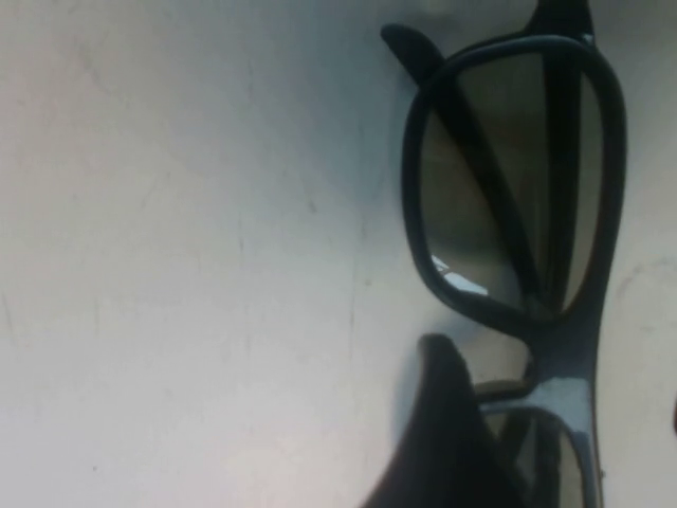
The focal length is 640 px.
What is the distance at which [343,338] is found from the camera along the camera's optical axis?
0.544ft

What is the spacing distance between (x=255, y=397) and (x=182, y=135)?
0.224 ft

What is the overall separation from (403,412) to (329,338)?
2.9 centimetres

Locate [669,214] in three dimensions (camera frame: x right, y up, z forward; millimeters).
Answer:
(84, 14, 164)

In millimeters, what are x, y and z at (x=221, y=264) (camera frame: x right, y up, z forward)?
(-29, 1, 160)

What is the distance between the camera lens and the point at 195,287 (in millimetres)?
160

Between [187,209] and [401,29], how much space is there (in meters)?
0.07

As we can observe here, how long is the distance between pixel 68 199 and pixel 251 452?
0.258 feet

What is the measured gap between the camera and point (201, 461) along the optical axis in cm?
17.0

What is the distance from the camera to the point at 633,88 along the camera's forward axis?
0.16m

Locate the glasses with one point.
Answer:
(513, 180)

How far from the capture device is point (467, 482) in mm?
71

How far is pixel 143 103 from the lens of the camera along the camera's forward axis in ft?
0.49

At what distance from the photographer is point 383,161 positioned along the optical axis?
0.16 meters

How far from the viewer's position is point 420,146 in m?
0.15
